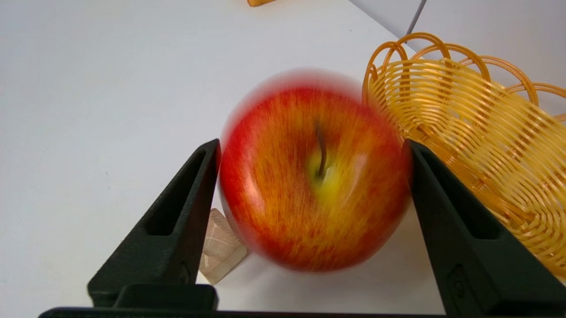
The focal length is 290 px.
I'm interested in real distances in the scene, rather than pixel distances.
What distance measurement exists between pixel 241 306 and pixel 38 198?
0.468ft

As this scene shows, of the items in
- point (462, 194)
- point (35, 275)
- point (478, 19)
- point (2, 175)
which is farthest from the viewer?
point (478, 19)

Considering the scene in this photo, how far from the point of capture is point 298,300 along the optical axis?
0.157 metres

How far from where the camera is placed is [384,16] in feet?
1.208

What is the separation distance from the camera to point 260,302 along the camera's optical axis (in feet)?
0.501

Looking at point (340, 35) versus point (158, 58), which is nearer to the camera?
point (158, 58)

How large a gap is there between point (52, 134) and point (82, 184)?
0.057 metres

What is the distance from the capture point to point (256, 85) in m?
0.268

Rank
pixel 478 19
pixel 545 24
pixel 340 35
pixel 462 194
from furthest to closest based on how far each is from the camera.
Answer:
pixel 340 35, pixel 478 19, pixel 545 24, pixel 462 194

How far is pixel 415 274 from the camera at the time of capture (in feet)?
0.565

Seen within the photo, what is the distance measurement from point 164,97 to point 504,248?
0.247 m

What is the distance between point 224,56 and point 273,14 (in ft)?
0.388

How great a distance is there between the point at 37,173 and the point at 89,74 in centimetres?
11.1

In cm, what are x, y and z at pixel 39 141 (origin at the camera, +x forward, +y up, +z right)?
(20.3, 1.4, -17.5)

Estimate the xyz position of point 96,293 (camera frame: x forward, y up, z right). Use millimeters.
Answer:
(63, -30, -42)

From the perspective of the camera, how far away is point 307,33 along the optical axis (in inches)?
13.55

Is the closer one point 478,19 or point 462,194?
point 462,194

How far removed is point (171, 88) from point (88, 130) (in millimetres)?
75

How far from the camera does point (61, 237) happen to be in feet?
0.531

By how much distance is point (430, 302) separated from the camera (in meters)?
0.160

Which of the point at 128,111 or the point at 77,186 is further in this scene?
the point at 128,111

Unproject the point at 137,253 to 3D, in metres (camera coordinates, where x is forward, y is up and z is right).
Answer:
(0.073, -0.024, -0.037)

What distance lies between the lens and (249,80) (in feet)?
0.893
